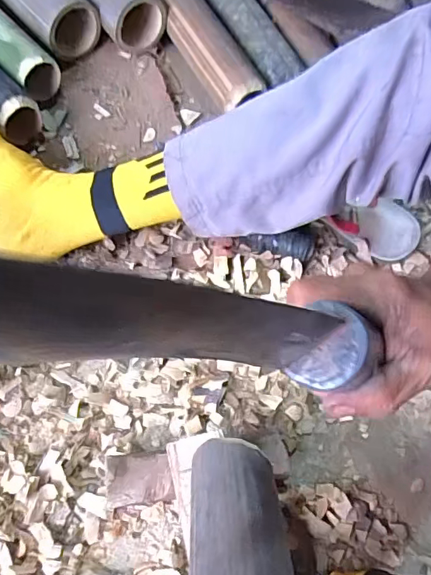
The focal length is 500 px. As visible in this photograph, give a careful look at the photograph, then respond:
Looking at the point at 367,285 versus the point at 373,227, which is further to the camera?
the point at 373,227

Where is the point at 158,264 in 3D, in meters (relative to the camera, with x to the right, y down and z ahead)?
(-0.064, -0.022, 0.539)

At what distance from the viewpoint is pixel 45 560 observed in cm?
39.9

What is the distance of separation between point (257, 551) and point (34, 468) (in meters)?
0.260

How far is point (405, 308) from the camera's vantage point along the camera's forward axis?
250 millimetres

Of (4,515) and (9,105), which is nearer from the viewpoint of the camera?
(4,515)

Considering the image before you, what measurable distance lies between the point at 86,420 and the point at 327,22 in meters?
0.557

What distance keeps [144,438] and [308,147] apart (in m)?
0.307

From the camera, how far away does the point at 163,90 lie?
669 mm

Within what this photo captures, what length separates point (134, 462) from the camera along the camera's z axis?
16.66 inches

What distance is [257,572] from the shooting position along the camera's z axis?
25.5cm

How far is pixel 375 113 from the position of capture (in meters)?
0.413

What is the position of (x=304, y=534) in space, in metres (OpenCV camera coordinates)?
(0.079, 0.223, 0.432)

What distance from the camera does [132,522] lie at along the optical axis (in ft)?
1.408

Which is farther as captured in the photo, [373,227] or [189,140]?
[373,227]

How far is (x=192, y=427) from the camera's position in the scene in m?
0.466

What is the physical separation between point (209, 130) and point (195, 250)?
0.444ft

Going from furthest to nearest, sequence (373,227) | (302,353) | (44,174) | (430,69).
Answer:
(373,227) > (44,174) > (430,69) > (302,353)

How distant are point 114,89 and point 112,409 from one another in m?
0.427

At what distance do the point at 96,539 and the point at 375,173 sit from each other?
15.83 inches

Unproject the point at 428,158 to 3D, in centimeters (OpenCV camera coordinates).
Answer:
(16.8, -10.0, 41.6)

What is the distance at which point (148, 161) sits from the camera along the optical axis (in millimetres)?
493

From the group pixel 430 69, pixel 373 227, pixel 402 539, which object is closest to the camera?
pixel 430 69
